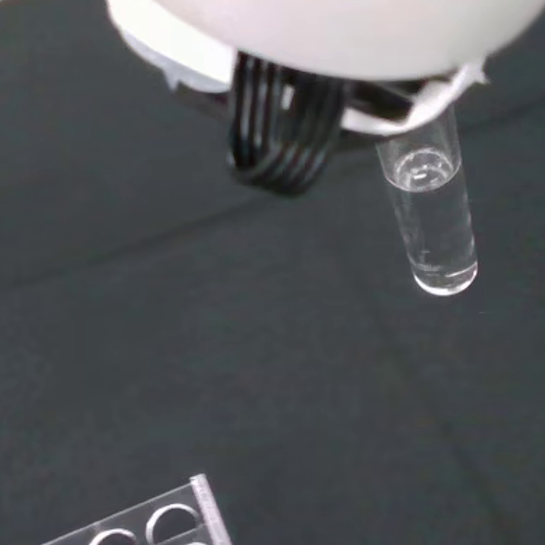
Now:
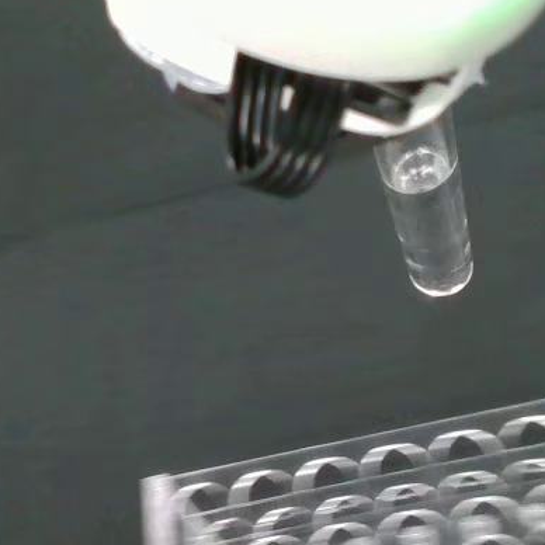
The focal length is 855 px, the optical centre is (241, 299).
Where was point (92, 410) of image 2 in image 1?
out of view
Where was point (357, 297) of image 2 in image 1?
out of view
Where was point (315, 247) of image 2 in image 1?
out of view
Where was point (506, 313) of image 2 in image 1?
out of view
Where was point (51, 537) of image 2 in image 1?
out of view
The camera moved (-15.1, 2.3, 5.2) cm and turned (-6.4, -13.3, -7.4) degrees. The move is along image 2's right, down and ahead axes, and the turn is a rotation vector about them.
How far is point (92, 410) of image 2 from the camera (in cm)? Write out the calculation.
Same point in image 1: out of view, so can't triangulate
Depth by eye ≈ 42.8 cm
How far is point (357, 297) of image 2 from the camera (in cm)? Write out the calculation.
Same point in image 1: out of view, so can't triangulate
Depth by eye ≈ 42.7 cm
